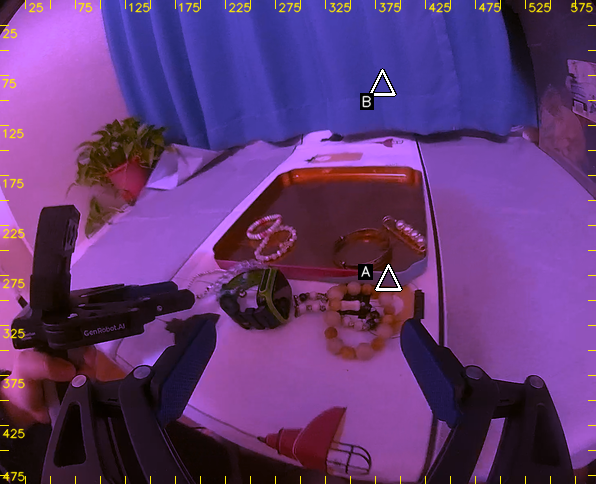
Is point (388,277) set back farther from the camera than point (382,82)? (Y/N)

N

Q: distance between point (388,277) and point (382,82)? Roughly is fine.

50 cm

